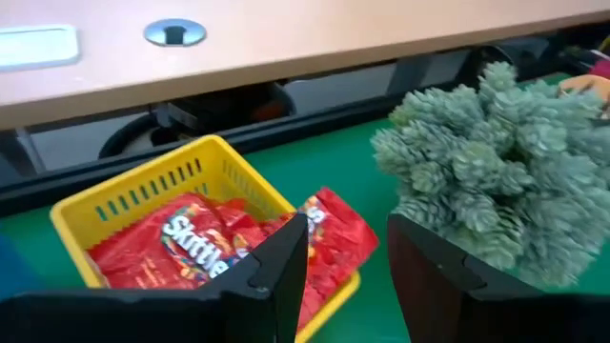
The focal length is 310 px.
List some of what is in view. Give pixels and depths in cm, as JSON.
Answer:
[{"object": "yellow bin", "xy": [143, 186], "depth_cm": 21.5}]

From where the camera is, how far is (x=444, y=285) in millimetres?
64

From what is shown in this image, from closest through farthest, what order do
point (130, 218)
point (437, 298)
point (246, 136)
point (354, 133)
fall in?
point (437, 298) < point (130, 218) < point (246, 136) < point (354, 133)

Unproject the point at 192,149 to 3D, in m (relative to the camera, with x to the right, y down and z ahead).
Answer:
(-0.086, -0.019, 0.229)

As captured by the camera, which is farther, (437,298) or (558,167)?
(558,167)

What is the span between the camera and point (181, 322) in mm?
37

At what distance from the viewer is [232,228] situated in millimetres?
190

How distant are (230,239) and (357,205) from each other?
138 millimetres

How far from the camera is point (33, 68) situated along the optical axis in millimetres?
317

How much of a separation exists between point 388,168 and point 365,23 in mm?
392

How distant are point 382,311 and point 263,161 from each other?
17.2 cm

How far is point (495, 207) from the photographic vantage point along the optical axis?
0.568 feet

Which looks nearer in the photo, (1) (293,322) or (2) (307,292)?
(1) (293,322)

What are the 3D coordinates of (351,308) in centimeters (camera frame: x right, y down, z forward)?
(3.2, 9.8, 22.5)

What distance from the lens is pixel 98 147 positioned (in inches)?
51.67

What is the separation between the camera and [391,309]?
0.747 feet

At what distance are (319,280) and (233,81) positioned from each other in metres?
0.289

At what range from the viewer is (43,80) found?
0.309 metres
